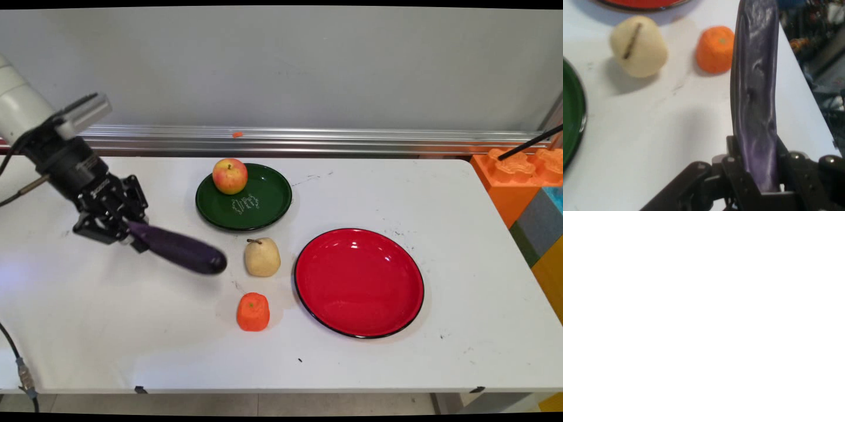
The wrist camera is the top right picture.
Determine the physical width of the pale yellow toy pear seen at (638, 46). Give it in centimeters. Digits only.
6.4
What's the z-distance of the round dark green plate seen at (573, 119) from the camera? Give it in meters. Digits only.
0.333
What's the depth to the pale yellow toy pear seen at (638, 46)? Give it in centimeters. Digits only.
31.5
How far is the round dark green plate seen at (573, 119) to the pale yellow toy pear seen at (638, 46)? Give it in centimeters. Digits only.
12.3
